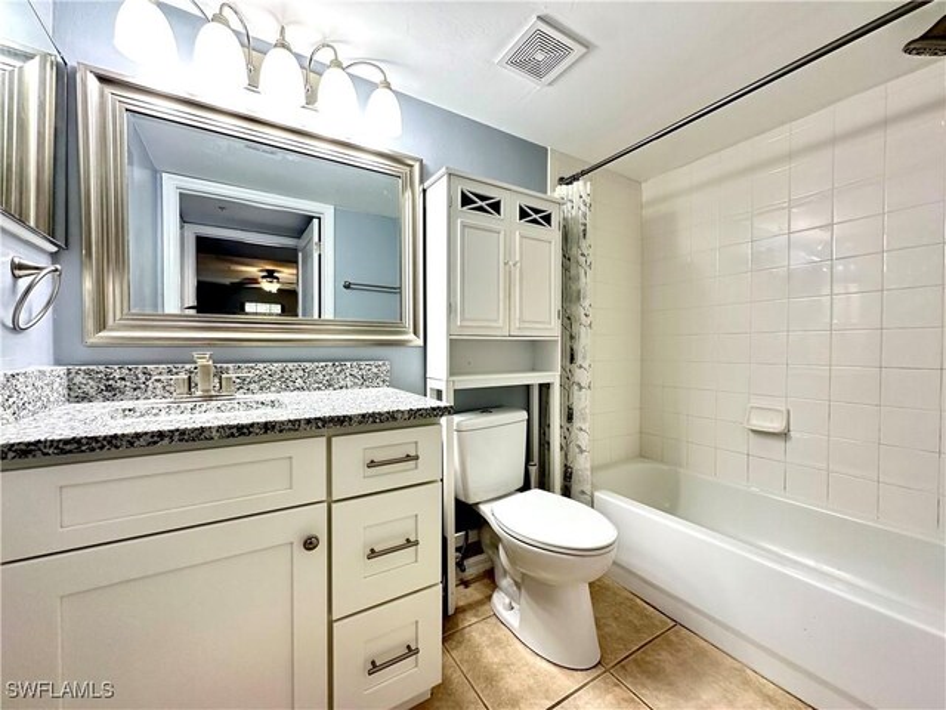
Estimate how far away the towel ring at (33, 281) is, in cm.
86.6
